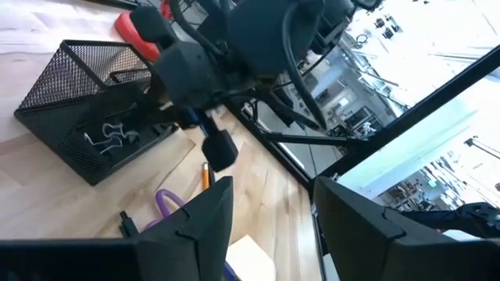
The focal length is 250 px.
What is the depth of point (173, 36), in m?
0.260
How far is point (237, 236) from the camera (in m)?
0.373
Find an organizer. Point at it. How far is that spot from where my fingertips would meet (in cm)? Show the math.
Where the fingertips would meet: pixel (275, 187), depth ≈ 11.0 cm
Organizer: pixel (91, 85), depth ≈ 26.7 cm
Forward = object depth - fingertip depth = 26.7 - 11.0 = 15.7 cm
Right of the fingertips ≈ -18.2 cm
Down from the fingertips ≈ -8.1 cm
Straight-line distance = √(forward² + right² + down²) = √(15.7² + (-18.2)² + (-8.1)²) = 25.4 cm
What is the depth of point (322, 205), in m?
0.096
